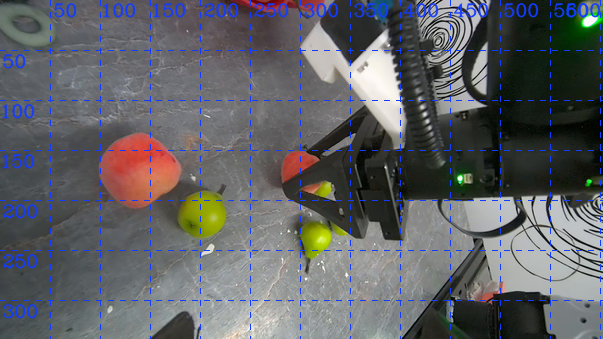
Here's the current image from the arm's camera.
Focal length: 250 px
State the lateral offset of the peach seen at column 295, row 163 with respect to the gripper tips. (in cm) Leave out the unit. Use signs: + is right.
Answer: -1.1
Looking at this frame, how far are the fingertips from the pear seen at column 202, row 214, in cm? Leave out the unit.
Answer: 10.8
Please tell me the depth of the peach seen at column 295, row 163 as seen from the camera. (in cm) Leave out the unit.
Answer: 23.2
